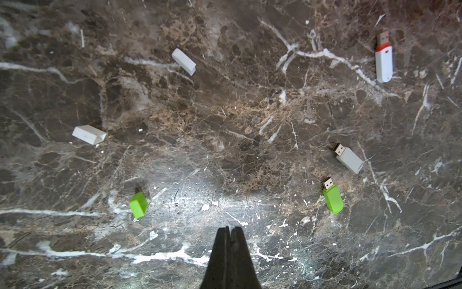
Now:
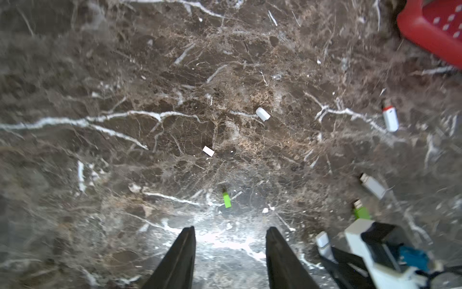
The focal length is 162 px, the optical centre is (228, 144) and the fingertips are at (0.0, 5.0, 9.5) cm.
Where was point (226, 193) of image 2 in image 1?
[141, 194]
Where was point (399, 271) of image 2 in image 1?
out of view
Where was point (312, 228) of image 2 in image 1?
[270, 218]
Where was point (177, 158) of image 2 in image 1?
[38, 149]
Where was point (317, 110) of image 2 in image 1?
[281, 52]
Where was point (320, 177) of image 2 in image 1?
[282, 154]
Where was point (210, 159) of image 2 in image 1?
[102, 145]
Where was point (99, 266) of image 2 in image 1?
out of view
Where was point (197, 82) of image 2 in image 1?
out of view
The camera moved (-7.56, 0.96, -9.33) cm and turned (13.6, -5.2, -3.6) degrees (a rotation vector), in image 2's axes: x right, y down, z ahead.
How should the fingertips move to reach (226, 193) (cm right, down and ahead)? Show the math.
In image 1: (141, 194)
Lens distortion: small
Without the rotation = (141, 194) rotated by (-13.6, 5.2, 3.6) degrees = (147, 231)
Disparity in x = 147 - 226 = -79 px
Pixels from centre = 147 - 228 = -81 px
Depth = (focal length * move right - pixels from centre * move ahead) / disparity = (162 * (-7.56) - (-81) * (-9.33)) / (-79) = (-1224.72 - 755.73) / (-79) = -1980.45 / (-79) = 25.1 cm
Right of the camera ≈ -0.4 cm
Down from the camera ≈ 7.2 cm
From the fingertips = (right, down, depth) - fingertips = (-0.4, 7.2, 25.1) - (0.0, 5.0, 9.5) = (-0.4, 2.2, 15.6) cm
If I closed now, would that point be between the fingertips? no
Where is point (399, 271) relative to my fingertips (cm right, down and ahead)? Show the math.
In image 1: out of view, so can't triangulate
Depth ≈ 15.9 cm
Right of the camera ≈ 16.9 cm
Down from the camera ≈ 11.7 cm
From the fingertips = (right, down, depth) - fingertips = (16.9, 11.7, 15.9) - (0.0, 5.0, 9.5) = (16.9, 6.7, 6.4) cm
If I closed now, would that point be between the fingertips? no
